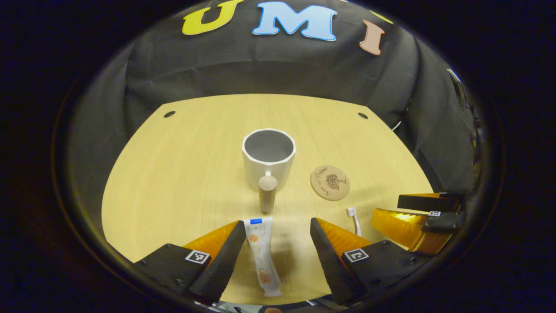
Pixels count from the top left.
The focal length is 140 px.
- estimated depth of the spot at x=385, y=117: 67.2 cm.
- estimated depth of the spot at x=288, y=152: 24.2 cm.
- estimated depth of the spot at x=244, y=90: 61.6 cm.
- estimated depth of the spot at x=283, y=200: 26.1 cm.
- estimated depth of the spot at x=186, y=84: 54.1 cm.
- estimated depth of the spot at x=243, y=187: 27.1 cm.
